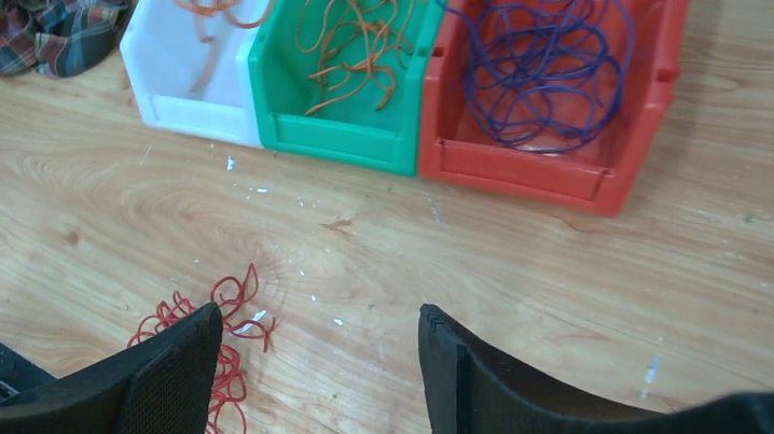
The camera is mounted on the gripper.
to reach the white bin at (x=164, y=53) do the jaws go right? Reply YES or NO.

NO.

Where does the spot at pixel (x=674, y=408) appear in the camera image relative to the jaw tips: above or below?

In the camera image, the spot at pixel (x=674, y=408) is below the jaw tips.

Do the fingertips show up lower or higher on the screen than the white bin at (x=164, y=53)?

In the photo, the fingertips appear lower than the white bin at (x=164, y=53).

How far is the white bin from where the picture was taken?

Maybe 38.0 cm.

